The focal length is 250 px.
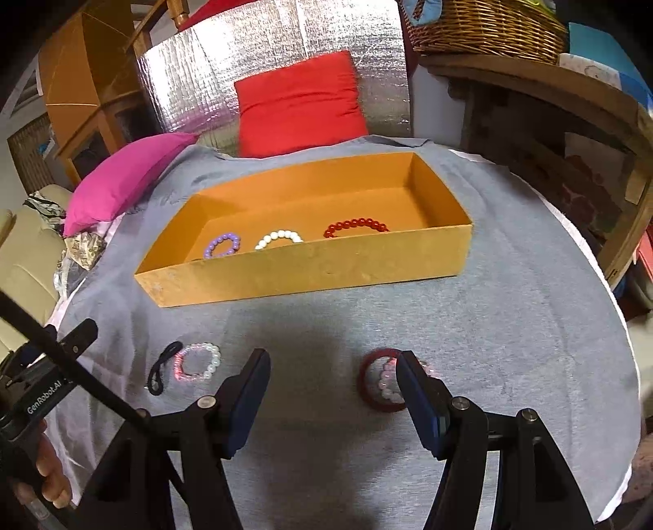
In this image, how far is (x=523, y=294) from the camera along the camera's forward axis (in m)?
0.204

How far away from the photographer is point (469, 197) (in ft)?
1.017

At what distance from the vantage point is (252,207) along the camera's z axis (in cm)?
38.5

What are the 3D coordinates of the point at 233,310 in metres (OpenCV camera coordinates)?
(-0.103, 0.024, 0.250)

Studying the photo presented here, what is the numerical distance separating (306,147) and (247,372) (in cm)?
69.6

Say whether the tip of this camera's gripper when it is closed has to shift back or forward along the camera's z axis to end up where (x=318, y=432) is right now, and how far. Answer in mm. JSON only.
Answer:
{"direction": "forward", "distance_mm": 33}

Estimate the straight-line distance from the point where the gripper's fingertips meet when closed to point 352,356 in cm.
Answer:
7.5

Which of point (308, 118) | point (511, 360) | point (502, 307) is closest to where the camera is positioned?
point (511, 360)

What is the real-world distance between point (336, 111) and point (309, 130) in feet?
0.330

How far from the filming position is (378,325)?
215mm

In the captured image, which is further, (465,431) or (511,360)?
(511,360)

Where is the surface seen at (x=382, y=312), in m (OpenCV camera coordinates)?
(0.046, 0.023, 0.222)

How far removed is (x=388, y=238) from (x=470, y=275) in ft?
0.355

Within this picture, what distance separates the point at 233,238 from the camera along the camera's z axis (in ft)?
1.041

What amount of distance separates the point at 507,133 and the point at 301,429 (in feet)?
3.182

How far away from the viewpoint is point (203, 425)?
2.41 inches

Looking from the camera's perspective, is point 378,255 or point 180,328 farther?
point 180,328

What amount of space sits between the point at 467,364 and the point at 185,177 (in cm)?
66.6

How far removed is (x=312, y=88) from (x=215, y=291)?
718 mm

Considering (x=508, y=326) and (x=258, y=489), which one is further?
(x=508, y=326)

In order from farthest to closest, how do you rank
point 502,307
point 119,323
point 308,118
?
point 308,118, point 119,323, point 502,307

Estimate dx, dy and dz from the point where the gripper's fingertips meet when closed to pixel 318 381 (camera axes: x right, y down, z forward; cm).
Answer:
(-1.1, 3.9, 6.0)

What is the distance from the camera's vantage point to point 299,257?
21.2cm

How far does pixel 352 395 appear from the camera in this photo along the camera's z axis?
0.584 feet

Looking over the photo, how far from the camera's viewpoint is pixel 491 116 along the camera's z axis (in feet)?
2.066

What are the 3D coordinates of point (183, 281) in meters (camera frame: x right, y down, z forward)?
(-0.158, -0.006, 0.235)

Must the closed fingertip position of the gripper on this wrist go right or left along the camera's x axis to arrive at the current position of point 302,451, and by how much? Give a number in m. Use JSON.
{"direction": "left", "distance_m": 0.022}
